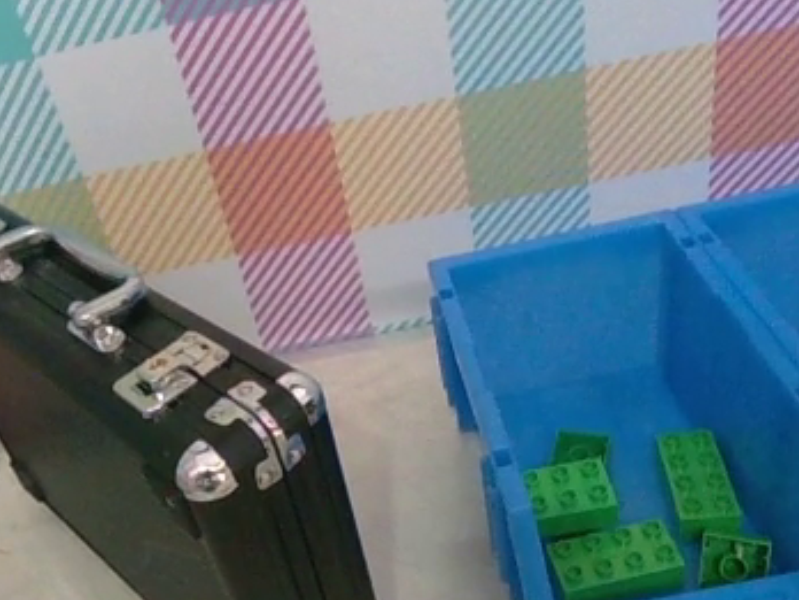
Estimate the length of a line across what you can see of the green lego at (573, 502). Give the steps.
Real size ≈ 3.7 cm
Opposite edges: (565, 462), (579, 532)
Size in the image = sqrt((579 - 565)^2 + (532 - 462)^2) = 71 px
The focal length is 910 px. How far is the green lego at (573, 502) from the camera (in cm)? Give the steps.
Depth = focal length * real size / size in the image = 910 * 3.7 / 71 = 47.4 cm
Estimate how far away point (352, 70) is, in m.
0.593
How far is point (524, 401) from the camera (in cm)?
59.3
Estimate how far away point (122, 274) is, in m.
0.397
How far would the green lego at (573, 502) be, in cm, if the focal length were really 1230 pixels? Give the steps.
Depth = focal length * real size / size in the image = 1230 * 3.7 / 71 = 64.1 cm
